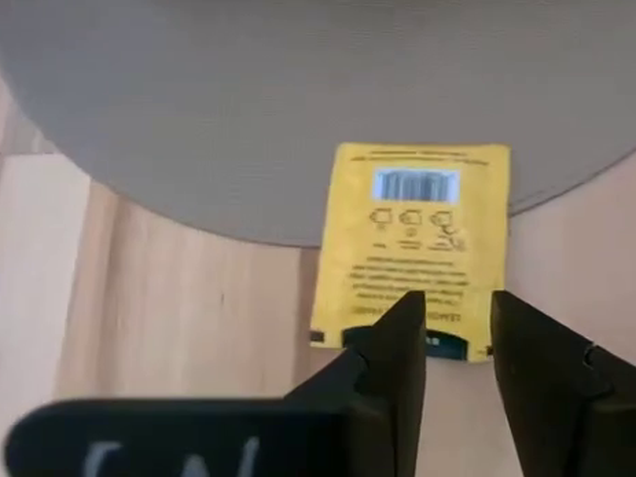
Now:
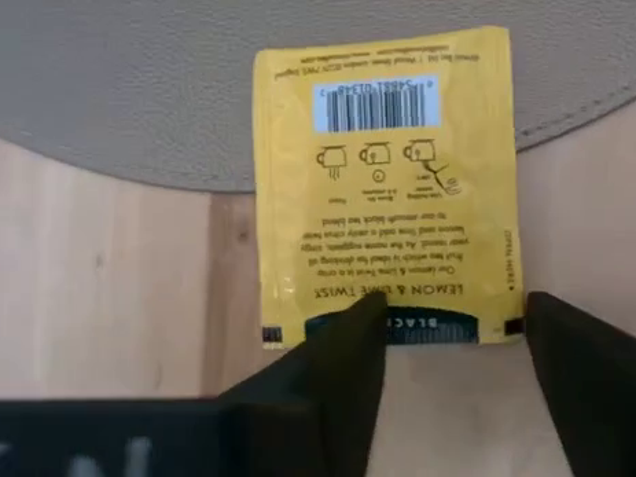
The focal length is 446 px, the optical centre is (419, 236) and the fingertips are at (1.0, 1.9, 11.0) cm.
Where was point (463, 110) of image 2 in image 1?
[473, 195]
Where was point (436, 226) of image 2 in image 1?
[446, 270]
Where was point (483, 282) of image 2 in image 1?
[474, 314]
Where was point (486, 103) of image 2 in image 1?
[489, 192]
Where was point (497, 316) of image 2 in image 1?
[482, 341]
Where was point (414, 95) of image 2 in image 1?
[441, 182]
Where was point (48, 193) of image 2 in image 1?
[186, 250]
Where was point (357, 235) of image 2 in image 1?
[390, 271]
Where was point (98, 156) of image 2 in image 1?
[223, 224]
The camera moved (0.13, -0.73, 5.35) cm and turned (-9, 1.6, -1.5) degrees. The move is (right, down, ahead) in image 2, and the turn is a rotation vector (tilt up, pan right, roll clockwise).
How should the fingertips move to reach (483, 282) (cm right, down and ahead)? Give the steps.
Same point in image 1: (474, 314)
Lens distortion: small
Corrected for the turn = (474, 314) rotated by (9, -1.6, 1.5) degrees = (460, 244)
Shift in y = 244 - 282 = -38 px
Pixels from centre = 244 - 236 = 8 px
Depth = (focal length * move down - pixels from centre * move ahead) / shift = (446 * (-0.73) - 8 * 5.35) / (-38) = (-325.58 - 42.8) / (-38) = -368.38 / (-38) = 9.7 cm
Right of the camera = (x - centre x) * depth / focal length = (483 - 419) * 9.7 / 446 = 1.4 cm
Down from the camera = (y - centre y) * depth / focal length = (282 - 236) * 9.7 / 446 = 1.0 cm
From the fingertips = (right, down, depth) - fingertips = (1.4, 1.0, 9.7) - (1.0, 1.9, 11.0) = (0.4, -0.9, -1.3) cm
Between the fingers? maybe
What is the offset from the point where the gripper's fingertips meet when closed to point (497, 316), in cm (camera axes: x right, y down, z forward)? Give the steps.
Same point in image 1: (482, 341)
Lens distortion: small
Corrected for the turn = (482, 341) rotated by (9, -1.6, 1.5) degrees = (466, 270)
Shift in y = 270 - 316 = -46 px
Pixels from centre = 270 - 236 = 34 px
Depth = (focal length * move down - pixels from centre * move ahead) / shift = (446 * (-0.73) - 34 * 5.35) / (-46) = (-325.58 - 181.9) / (-46) = -507.48 / (-46) = 11.0 cm
Right of the camera = (x - centre x) * depth / focal length = (497 - 419) * 11.0 / 446 = 1.9 cm
Down from the camera = (y - centre y) * depth / focal length = (316 - 236) * 11.0 / 446 = 2.0 cm
From the fingertips = (right, down, depth) - fingertips = (1.9, 2.0, 11.0) - (1.0, 1.9, 11.0) = (0.9, 0.1, 0.0) cm
Between the fingers? yes
